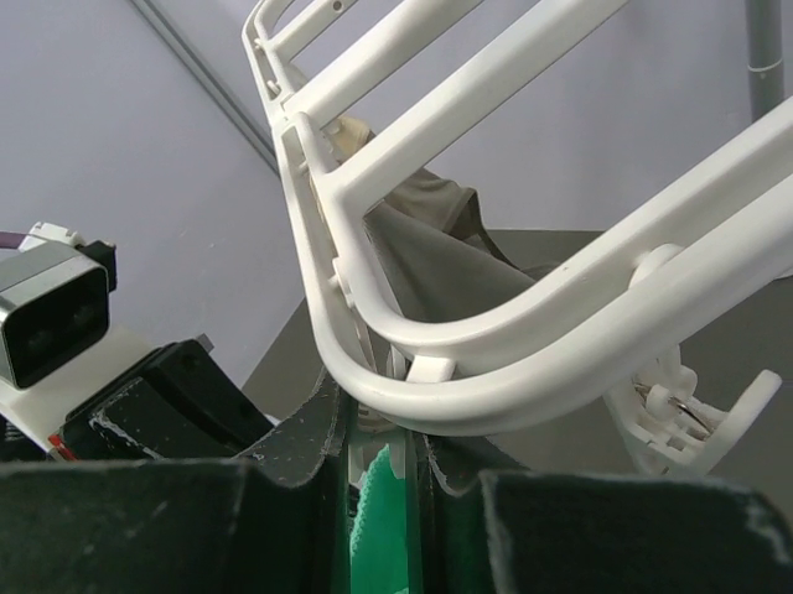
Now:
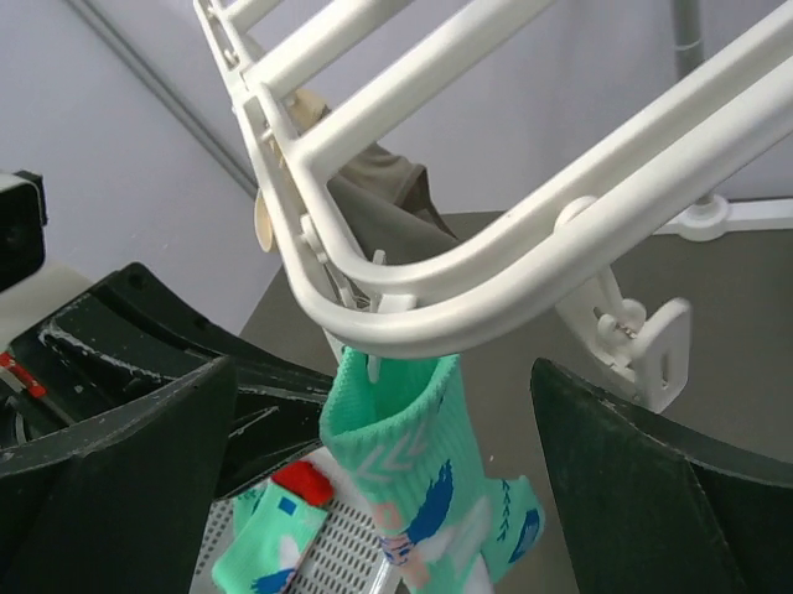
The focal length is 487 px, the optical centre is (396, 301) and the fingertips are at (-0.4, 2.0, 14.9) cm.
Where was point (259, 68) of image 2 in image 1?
[299, 98]
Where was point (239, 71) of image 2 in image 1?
[280, 101]
